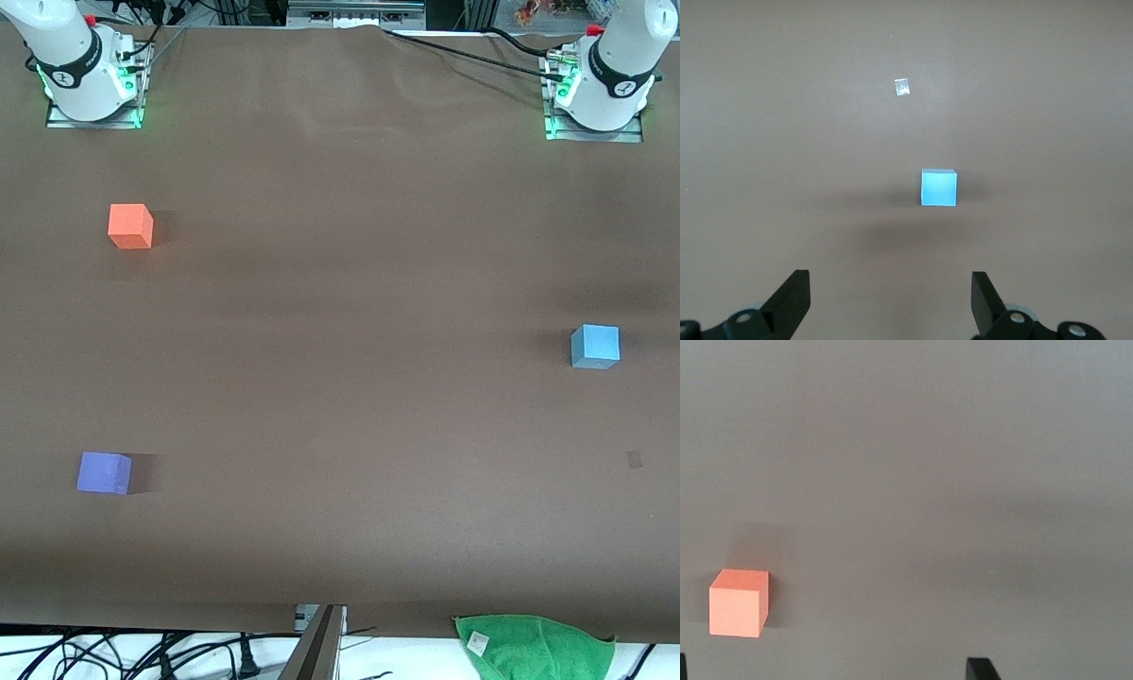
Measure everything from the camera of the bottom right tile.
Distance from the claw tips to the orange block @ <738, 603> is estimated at 43 cm.
